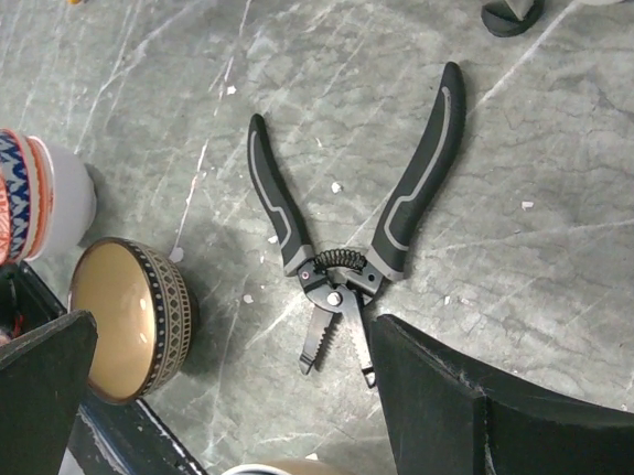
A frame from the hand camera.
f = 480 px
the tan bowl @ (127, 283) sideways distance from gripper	Left by 0.075 m
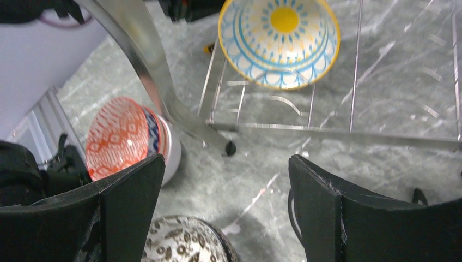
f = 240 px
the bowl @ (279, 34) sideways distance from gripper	Right by 0.055 m
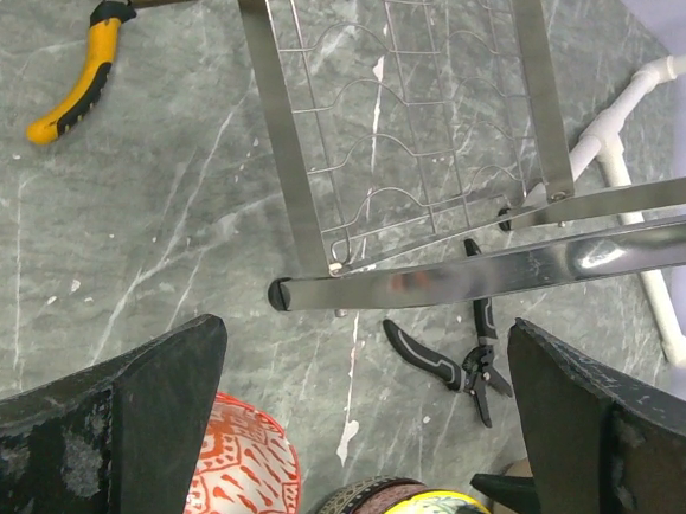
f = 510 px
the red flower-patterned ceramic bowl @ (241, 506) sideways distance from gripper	Left by 0.070 m
